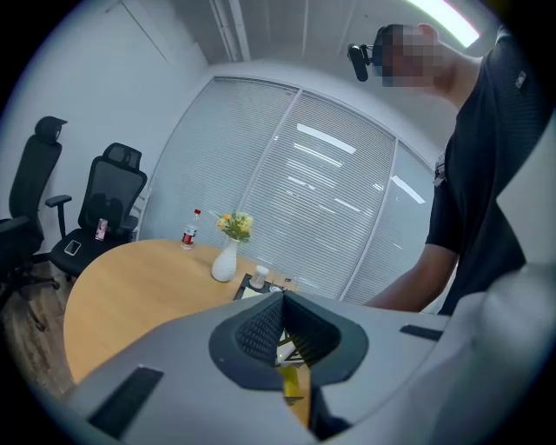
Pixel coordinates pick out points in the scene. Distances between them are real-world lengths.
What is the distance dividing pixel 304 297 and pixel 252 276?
0.432 m

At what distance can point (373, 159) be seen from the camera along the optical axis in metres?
0.985

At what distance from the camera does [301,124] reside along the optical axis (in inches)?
39.12

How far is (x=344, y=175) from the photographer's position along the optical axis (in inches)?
39.27

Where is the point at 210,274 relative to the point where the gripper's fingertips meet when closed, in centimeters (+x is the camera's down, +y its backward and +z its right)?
(18.1, -43.3, -32.4)

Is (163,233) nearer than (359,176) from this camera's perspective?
No

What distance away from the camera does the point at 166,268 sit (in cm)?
41.5

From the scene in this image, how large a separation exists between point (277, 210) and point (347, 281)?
0.860m

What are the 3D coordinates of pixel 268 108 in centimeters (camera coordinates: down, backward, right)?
(-108.8, -100.2, -9.8)

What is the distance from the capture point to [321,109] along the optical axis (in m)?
0.986

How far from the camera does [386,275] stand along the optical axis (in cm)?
100.8

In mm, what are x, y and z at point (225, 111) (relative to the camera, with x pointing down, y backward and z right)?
(-1107, -1012, -532)

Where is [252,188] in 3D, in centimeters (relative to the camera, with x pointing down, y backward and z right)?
(-28.3, -102.0, -21.6)

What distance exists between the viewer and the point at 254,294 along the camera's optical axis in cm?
42.1

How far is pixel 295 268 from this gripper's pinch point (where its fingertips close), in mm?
982

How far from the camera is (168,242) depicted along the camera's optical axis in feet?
1.980

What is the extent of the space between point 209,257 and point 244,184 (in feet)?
2.051

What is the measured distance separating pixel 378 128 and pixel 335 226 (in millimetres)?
1144

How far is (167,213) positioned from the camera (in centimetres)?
106.3

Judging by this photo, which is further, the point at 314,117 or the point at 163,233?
the point at 163,233

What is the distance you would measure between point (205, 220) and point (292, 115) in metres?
1.224

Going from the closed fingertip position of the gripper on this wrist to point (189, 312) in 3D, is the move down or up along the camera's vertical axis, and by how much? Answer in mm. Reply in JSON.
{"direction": "down", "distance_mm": 209}

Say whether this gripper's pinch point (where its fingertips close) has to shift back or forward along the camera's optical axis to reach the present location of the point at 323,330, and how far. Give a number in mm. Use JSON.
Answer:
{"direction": "back", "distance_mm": 51}

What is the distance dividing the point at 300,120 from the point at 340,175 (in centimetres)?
61.3
